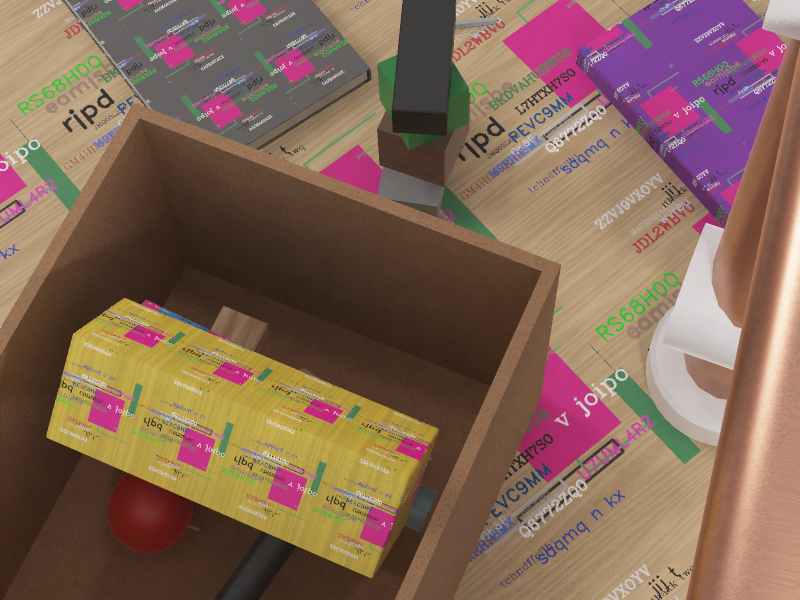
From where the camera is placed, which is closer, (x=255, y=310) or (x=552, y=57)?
(x=255, y=310)

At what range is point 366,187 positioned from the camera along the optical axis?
1.291 m

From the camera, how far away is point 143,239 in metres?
1.153

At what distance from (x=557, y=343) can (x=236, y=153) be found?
12.34 inches

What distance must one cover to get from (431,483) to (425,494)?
0.079 metres

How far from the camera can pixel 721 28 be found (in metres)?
1.321

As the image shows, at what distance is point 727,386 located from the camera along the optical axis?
3.771ft

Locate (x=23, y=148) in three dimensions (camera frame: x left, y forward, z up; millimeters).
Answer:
(303, 1313, 122)

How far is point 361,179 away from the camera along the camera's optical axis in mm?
1294

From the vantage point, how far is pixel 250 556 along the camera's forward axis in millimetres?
1079

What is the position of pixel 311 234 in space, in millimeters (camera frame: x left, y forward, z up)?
(60, 1110, 45)

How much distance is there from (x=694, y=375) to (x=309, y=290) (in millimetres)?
286

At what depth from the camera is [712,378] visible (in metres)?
1.150

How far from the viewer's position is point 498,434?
1033 millimetres

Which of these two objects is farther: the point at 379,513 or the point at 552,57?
the point at 552,57

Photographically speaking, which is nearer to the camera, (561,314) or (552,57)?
(561,314)

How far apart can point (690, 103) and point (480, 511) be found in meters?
0.393
